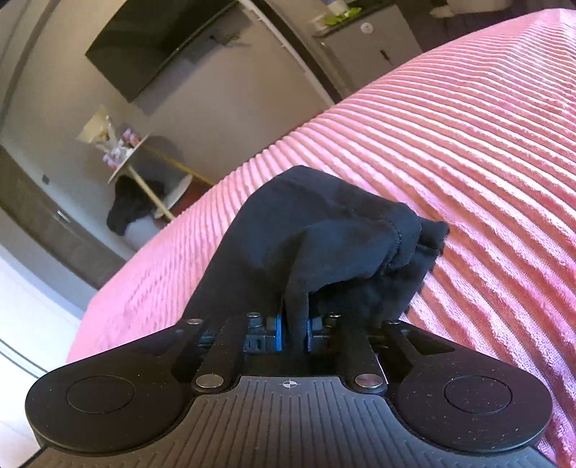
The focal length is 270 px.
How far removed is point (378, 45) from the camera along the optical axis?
1.003m

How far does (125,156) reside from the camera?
1.416m

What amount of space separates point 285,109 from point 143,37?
1.102 meters

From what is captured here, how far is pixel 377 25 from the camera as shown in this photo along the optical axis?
92.6cm

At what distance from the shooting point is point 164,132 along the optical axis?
1666 mm

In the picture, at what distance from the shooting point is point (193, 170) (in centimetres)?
188.6

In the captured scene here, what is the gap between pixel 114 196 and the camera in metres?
2.044

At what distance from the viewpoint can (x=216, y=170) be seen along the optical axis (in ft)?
6.248

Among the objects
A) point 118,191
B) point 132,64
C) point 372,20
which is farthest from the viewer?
point 118,191

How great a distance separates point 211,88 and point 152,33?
1.941 feet

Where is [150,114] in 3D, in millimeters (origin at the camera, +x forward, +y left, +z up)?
(1556, 1009, 926)

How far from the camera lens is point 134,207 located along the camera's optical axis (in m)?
1.770

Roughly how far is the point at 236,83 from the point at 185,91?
1.145 ft

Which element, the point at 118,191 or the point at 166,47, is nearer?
the point at 166,47

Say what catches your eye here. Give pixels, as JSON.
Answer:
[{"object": "pink blanket", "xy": [468, 144]}]

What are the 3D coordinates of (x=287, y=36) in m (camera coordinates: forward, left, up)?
(1.068, 0.027, 1.060)

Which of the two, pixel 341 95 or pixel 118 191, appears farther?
pixel 118 191

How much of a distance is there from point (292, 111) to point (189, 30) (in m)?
0.888
